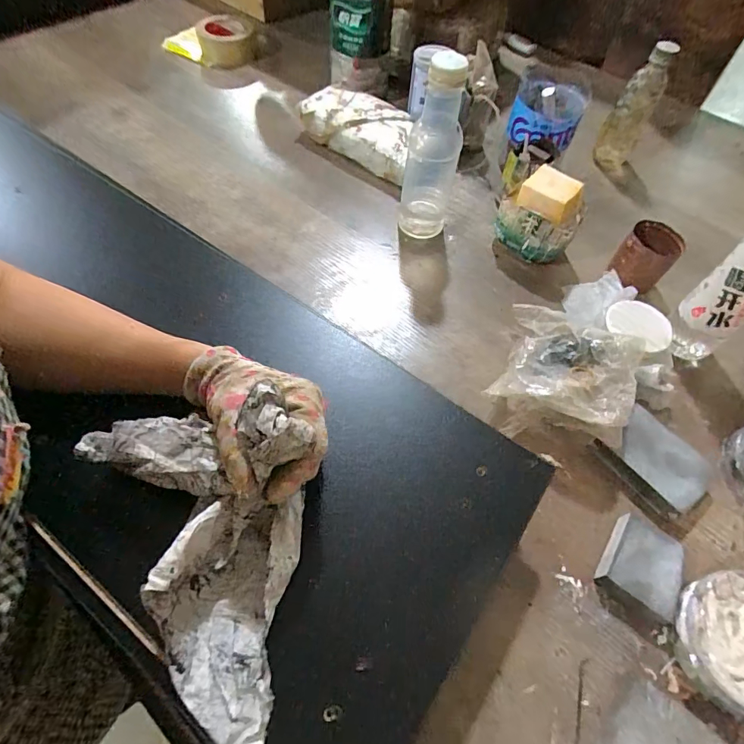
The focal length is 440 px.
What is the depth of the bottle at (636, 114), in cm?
67.8
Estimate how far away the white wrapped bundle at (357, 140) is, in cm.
69.9
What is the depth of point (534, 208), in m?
0.539
